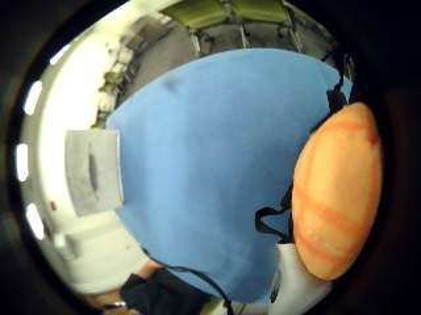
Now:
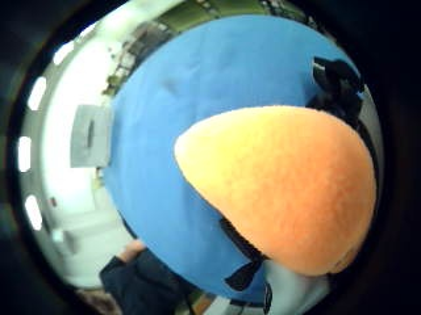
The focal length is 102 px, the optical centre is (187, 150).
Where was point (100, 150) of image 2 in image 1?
[112, 191]
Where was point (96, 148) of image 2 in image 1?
[104, 190]
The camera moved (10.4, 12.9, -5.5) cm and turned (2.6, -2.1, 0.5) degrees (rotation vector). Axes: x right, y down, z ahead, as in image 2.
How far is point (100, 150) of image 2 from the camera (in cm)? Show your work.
In image 1: (112, 191)
Lens distortion: too large to triangulate
Depth ≈ 28.6 cm
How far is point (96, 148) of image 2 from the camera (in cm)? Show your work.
In image 1: (104, 190)
Lens distortion: too large to triangulate
Depth ≈ 27.5 cm
